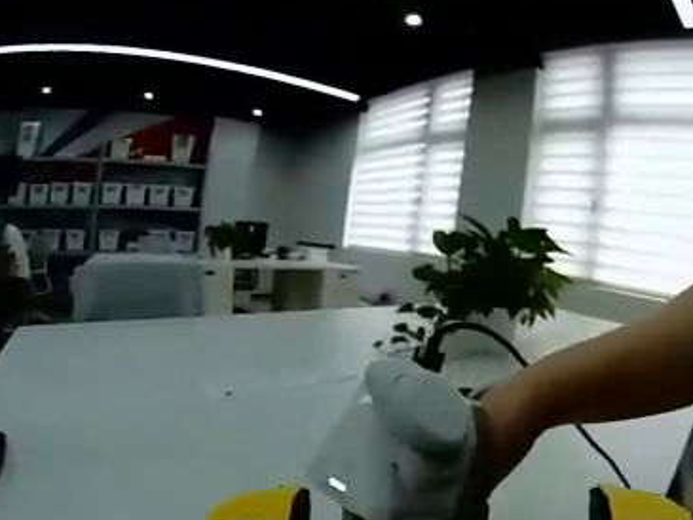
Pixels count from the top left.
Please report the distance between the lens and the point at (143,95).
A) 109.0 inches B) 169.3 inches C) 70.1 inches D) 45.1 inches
B)
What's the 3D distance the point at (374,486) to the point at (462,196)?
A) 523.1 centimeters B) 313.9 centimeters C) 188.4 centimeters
B)
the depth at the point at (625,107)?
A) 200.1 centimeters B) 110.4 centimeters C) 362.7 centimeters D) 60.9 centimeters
A)
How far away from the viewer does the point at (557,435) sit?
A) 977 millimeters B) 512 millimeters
B)
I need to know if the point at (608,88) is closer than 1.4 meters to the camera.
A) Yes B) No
B)
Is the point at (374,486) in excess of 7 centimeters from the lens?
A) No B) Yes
B)
